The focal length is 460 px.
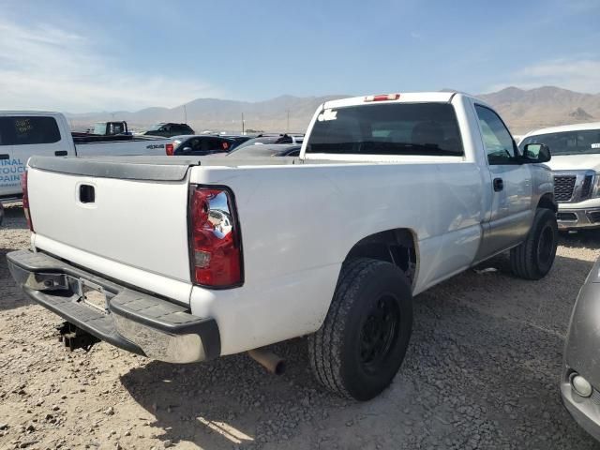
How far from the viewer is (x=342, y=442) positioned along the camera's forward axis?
97.5 inches

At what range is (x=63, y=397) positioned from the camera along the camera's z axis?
9.24 ft

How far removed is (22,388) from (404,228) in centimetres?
260

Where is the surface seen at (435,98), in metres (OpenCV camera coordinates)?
(1.12, -1.05, 3.85)

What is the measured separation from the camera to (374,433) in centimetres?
254

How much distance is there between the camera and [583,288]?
93.4 inches

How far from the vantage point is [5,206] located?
403 inches

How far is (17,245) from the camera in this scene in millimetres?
6539

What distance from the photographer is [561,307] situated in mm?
4383

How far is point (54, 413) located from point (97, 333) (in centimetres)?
80

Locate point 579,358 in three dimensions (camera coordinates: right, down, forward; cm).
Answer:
(130, 62, 215)

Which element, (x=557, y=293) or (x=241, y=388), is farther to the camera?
(x=557, y=293)

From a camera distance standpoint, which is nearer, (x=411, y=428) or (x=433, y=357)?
(x=411, y=428)

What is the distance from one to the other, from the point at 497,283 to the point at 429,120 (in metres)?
2.23

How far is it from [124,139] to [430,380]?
10.5 m

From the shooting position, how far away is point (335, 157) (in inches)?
167

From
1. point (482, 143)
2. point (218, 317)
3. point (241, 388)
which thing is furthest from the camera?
point (482, 143)

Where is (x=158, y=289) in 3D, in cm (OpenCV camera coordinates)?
(-64, 29, 211)

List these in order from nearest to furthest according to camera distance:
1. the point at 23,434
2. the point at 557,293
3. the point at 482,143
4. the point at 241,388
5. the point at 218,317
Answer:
the point at 218,317, the point at 23,434, the point at 241,388, the point at 482,143, the point at 557,293

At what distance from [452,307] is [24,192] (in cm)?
360

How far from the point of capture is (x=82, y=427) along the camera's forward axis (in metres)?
2.54

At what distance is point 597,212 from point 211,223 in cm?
681

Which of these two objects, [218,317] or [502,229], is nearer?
[218,317]
